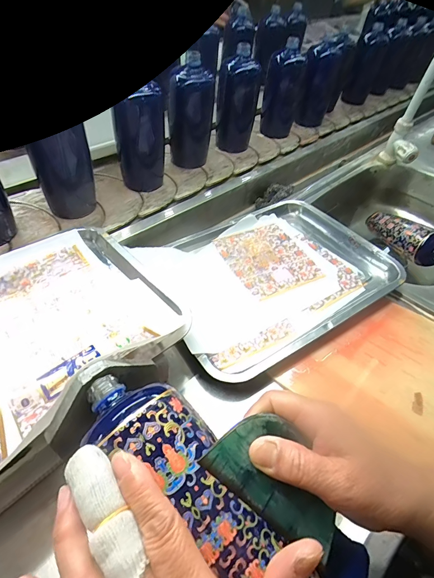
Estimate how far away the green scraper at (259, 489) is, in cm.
21.4
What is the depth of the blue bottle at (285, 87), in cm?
78.7
